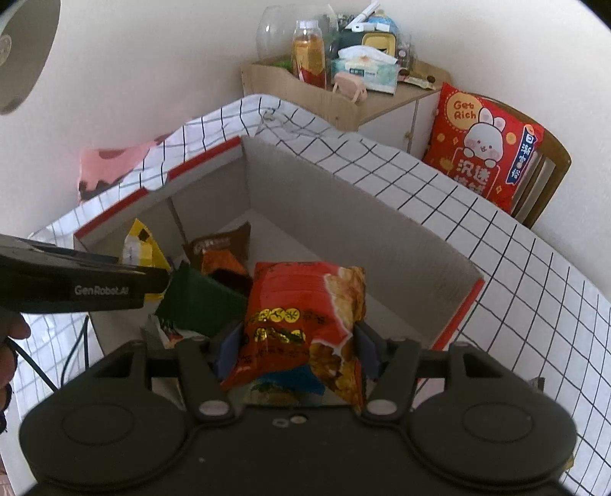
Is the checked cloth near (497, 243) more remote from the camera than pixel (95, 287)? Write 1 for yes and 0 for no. 1
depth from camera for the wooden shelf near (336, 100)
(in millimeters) The depth is 473 mm.
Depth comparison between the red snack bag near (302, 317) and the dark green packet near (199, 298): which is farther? the dark green packet
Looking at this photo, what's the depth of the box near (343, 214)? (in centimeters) The depth is 24.7 cm.
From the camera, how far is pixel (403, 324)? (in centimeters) Maybe 25.6 cm.
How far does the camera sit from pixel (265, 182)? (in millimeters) Maybe 309 mm.
